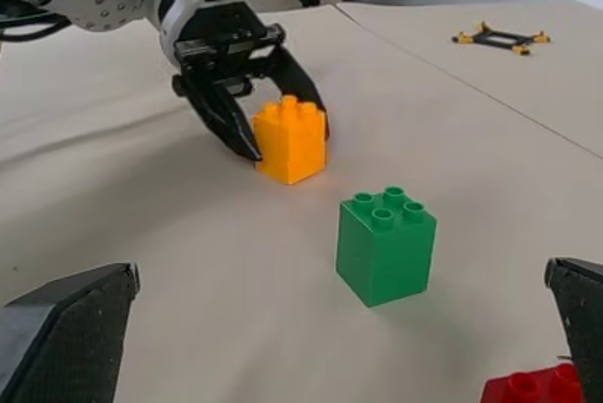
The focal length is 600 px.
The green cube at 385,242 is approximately 42 mm in width.
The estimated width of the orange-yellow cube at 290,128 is 41 mm.
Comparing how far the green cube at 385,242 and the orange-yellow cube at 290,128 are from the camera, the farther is the orange-yellow cube.
